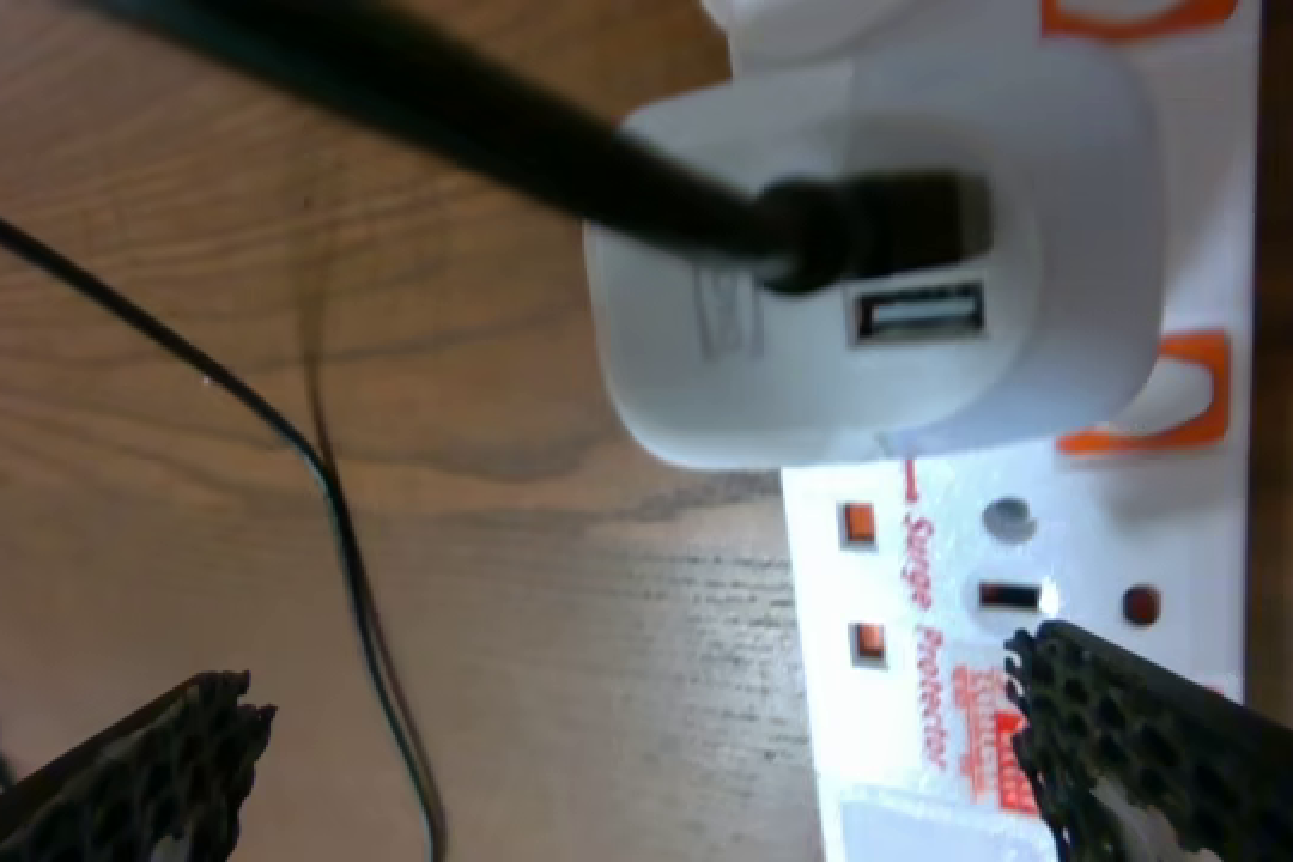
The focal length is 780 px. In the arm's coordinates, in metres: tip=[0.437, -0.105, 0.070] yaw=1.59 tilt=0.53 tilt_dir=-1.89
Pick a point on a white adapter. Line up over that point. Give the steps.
White adapter: at (985, 350)
Going straight down, the gripper lands at: (789, 511)
Offset right in the picture: about 0.036 m
Offset up in the picture: about 0.045 m
Picture right, in the arm's axes = (cos(yaw), sin(yaw)) = (cos(1.59), sin(1.59)) = (-0.019, 1.000)
Picture up, in the arm's axes = (-sin(yaw), cos(yaw)) = (-1.000, -0.019)
Move = offset right * picture right + offset up * picture up = 0.036 * (-0.019, 1.000) + 0.045 * (-1.000, -0.019) = (-0.046, 0.035) m
Goal = tip + move = (0.437, -0.105) + (-0.046, 0.035) = (0.391, -0.070) m
Length of the move = sqrt((-0.046)^2 + 0.035^2) = 0.058 m
Lined up before the move (within 0.02 m)? 0.058 >= 0.02, so no
